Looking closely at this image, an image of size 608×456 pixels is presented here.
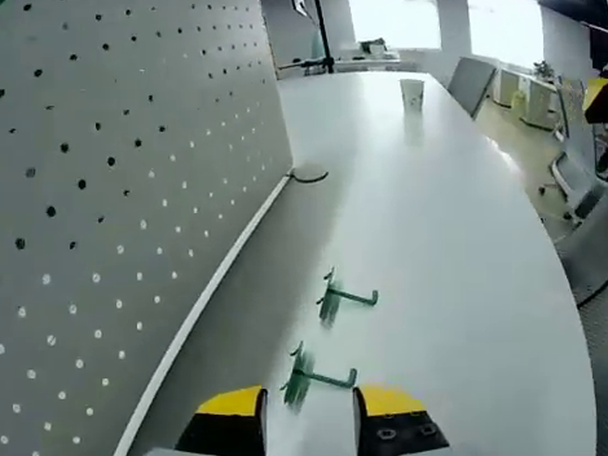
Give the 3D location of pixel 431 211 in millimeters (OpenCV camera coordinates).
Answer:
(144, -22, 288)

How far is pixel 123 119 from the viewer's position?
5.54 inches

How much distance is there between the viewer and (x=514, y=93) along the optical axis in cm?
337.6

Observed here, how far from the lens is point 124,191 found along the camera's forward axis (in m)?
0.150

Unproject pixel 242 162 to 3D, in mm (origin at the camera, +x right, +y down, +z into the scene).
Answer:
(-66, -72, 286)

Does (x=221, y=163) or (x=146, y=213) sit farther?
(x=221, y=163)

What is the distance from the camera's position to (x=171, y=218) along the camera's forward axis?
0.194 m

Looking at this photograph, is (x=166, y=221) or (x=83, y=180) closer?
(x=83, y=180)

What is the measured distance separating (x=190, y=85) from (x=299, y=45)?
547.7 centimetres

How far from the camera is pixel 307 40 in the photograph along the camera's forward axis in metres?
4.372

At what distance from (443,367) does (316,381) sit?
8.8 centimetres

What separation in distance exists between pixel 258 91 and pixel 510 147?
3.159 m

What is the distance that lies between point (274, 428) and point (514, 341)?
7.28 inches

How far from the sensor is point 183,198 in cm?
20.5

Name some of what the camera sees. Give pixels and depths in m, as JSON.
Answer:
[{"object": "white table", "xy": [458, 242], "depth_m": 0.242}, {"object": "cup", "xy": [412, 93], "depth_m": 0.635}, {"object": "small round disc", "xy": [307, 176], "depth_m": 0.393}]

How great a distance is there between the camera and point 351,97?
840 mm

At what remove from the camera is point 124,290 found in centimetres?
15.1

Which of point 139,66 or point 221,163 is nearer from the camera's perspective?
point 139,66
